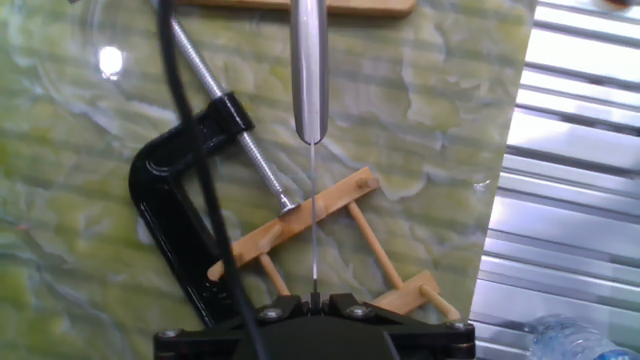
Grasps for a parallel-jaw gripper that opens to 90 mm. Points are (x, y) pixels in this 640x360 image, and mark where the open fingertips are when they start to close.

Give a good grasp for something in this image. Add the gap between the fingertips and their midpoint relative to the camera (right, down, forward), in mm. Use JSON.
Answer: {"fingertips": [[362, 258], [392, 241]], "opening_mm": 32, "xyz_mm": [52, 70, 426]}

